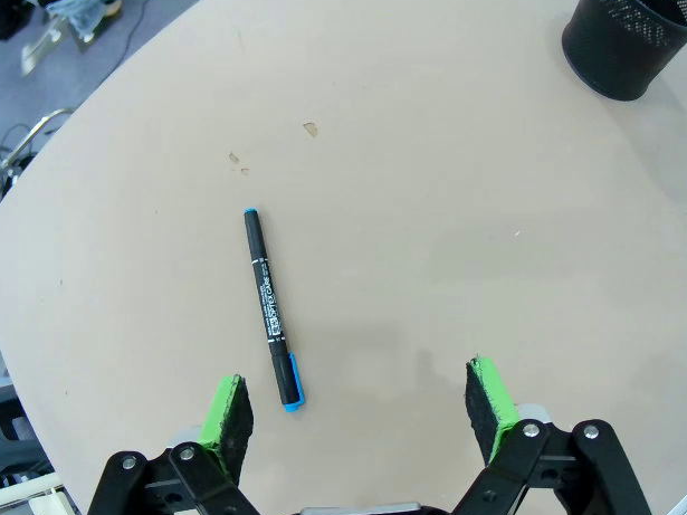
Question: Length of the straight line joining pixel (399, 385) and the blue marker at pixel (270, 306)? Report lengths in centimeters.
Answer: 9.3 cm

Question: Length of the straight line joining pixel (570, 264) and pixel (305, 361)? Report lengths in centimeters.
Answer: 18.0 cm

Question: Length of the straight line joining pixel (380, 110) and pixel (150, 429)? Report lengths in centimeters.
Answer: 28.5 cm

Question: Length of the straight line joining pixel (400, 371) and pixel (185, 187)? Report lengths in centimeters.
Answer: 19.6 cm

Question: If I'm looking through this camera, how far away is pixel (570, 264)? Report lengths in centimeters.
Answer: 23.0 cm

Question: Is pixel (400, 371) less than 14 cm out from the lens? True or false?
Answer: false

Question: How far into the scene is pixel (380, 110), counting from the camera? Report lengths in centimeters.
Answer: 26.1 cm

